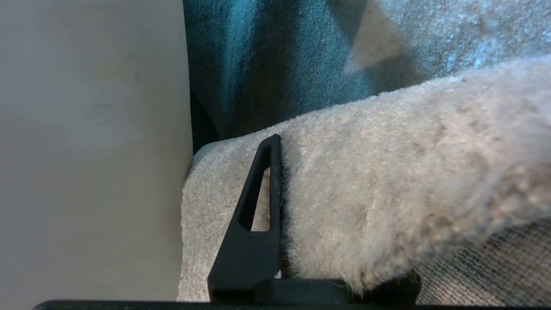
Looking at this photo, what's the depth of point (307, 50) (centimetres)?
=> 25.4 cm
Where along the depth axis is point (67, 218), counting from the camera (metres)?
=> 0.141 m
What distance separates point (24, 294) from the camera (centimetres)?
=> 17.2 cm
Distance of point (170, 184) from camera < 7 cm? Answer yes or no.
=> No
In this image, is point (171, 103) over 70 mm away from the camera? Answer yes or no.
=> Yes
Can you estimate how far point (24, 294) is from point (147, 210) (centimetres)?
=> 9.2 cm
